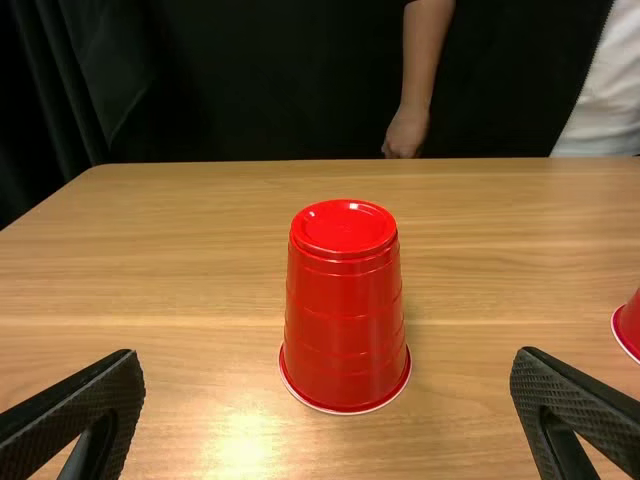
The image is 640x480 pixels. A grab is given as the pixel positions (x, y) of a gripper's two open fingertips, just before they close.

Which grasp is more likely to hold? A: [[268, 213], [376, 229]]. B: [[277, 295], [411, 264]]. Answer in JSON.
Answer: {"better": "B", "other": "slips"}

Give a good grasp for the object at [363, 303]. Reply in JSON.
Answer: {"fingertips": [[269, 278], [419, 278]]}

